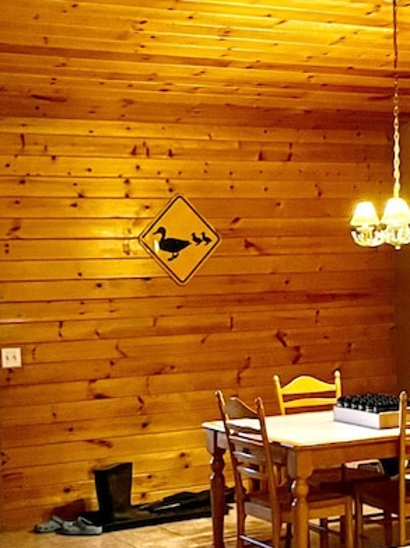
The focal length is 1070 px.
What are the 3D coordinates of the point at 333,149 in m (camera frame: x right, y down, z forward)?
(0.87, -0.84, 7.24)

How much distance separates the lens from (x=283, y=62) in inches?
238

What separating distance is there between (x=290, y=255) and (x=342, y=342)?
721 mm

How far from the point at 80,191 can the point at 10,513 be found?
1.95m

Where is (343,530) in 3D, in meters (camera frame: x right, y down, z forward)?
(0.68, 1.25, 5.12)

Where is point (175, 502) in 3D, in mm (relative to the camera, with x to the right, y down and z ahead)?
(-181, 1400, 6469)

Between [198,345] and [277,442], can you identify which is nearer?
[277,442]

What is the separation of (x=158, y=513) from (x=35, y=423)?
91 centimetres

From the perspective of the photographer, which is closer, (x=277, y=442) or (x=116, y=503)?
(x=277, y=442)

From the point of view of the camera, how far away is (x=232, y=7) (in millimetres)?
5217

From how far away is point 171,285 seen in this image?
22.0 feet

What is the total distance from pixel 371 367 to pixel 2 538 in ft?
9.26

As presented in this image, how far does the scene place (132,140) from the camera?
657 centimetres

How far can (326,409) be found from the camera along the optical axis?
6254 mm

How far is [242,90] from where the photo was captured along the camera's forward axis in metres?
6.36

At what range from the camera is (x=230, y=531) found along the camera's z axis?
5999mm

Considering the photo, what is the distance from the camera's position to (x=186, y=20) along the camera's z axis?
17.4ft

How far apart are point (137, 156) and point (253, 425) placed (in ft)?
7.02

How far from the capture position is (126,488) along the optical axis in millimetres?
6293

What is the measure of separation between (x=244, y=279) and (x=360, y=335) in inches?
39.6

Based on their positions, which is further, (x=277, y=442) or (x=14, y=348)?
(x=14, y=348)
